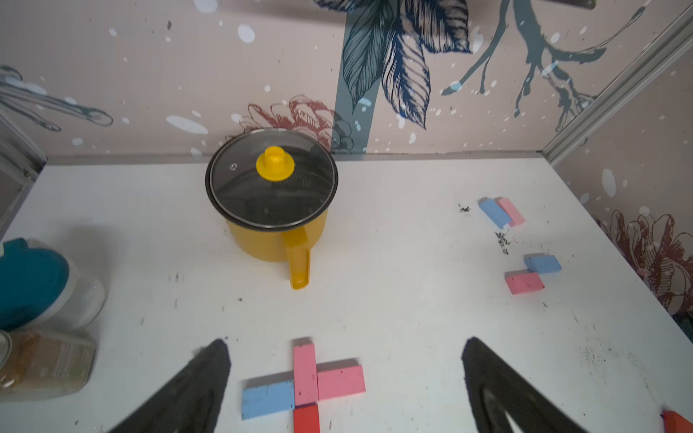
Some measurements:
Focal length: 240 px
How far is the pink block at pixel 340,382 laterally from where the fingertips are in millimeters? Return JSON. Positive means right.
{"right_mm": -5}
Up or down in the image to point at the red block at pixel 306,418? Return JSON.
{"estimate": "down"}
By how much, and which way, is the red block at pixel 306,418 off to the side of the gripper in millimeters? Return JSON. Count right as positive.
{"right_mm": -45}
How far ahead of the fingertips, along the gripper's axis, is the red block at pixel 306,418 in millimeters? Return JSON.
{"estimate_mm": 91}
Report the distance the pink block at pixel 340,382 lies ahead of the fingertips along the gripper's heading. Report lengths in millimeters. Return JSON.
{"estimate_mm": 123}
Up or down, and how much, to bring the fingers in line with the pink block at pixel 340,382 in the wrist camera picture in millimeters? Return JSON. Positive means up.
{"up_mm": -235}
